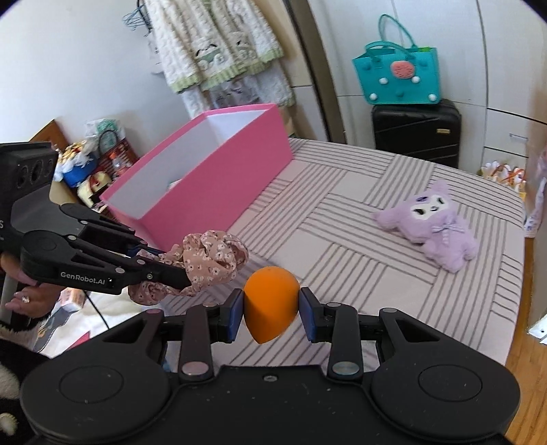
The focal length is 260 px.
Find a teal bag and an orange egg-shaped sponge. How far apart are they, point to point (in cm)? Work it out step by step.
Teal bag: at (394, 73), depth ≈ 64.9 cm
Orange egg-shaped sponge: at (272, 289), depth ≈ 14.1 cm
Difference in the image plane ≈ 71.3 cm
Depth difference = 64.9 − 14.1 = 50.8 cm
Distance = √(difference in the image plane² + depth difference²) = √(71.3² + 50.8²) = 87.5 cm
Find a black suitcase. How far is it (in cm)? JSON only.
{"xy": [424, 131], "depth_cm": 71.9}
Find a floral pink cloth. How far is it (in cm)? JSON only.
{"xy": [211, 257], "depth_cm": 20.4}
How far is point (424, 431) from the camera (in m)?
0.032
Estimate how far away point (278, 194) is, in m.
0.389
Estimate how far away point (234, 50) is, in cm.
90.2
